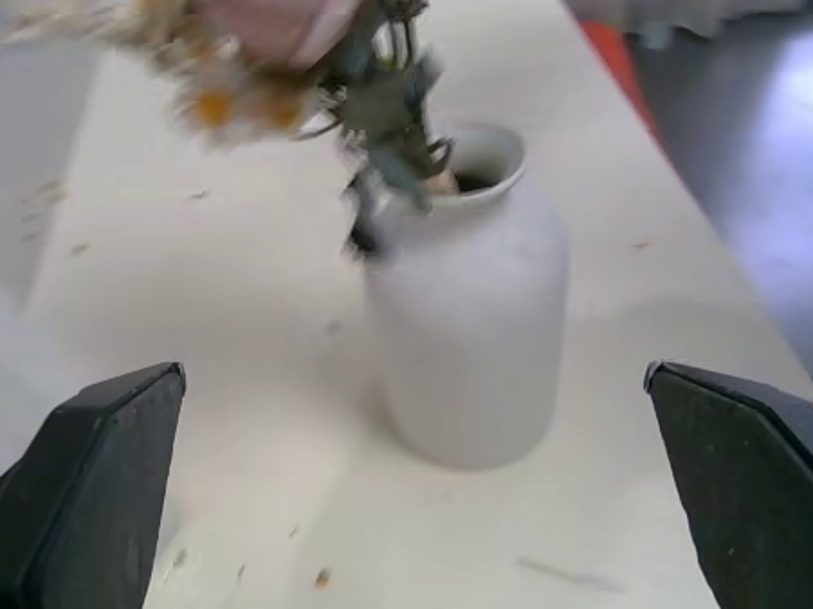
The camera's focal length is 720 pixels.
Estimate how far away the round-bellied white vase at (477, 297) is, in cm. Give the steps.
Physical size ≈ 7.1 cm
Opposite edges: (368, 297), (566, 297)
Apparent size = 566 - 368 = 198 px
Distance from the camera = focal length * physical size / apparent size = 720 * 7.1 / 198 = 25.8 cm
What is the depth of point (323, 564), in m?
0.29
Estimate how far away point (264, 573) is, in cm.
28.9
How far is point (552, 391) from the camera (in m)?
0.29
